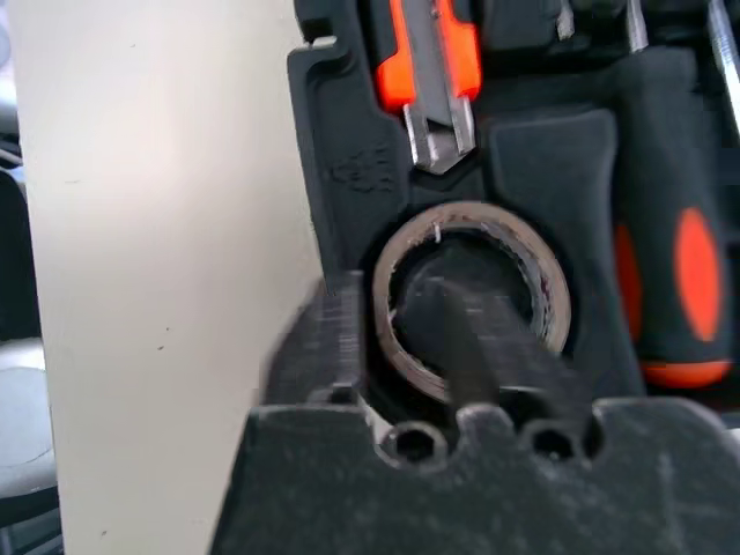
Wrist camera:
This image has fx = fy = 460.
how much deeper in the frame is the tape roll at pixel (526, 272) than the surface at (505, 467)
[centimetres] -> Approx. 6.7 centimetres.
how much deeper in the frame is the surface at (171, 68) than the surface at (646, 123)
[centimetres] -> Approx. 2.7 centimetres.
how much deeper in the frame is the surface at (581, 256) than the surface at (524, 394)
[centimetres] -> Approx. 4.4 centimetres.
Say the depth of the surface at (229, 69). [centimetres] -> Approx. 14.8 centimetres.
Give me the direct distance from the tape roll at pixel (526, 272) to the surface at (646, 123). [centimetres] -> Approx. 5.1 centimetres.
